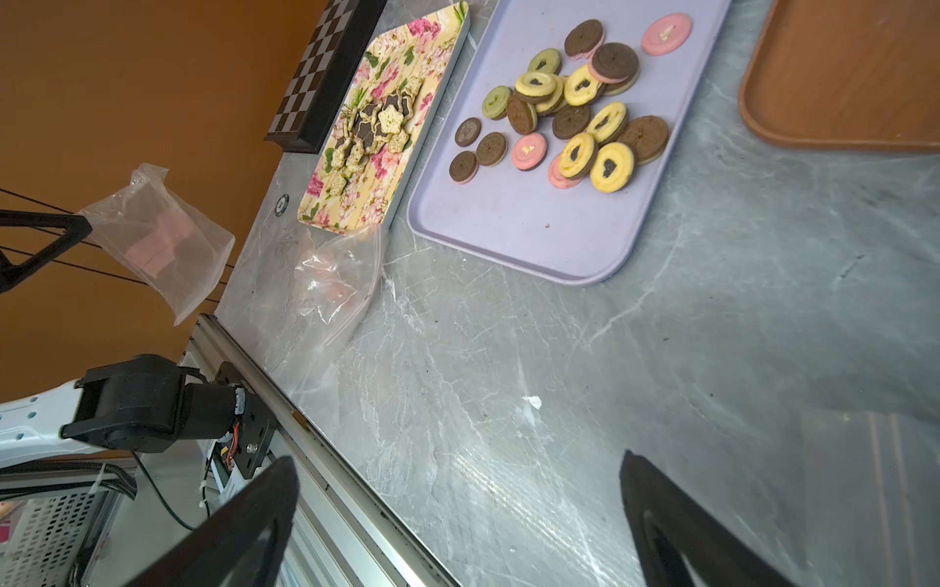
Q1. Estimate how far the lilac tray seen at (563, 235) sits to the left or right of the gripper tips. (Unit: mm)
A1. 75mm to the right

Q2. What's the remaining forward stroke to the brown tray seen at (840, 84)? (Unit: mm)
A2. 141mm

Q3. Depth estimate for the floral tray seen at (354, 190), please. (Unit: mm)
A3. 441mm

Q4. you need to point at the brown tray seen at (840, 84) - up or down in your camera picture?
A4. up

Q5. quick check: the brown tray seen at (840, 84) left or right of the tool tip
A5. right

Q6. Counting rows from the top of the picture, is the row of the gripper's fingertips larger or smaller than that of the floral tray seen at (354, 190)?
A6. larger

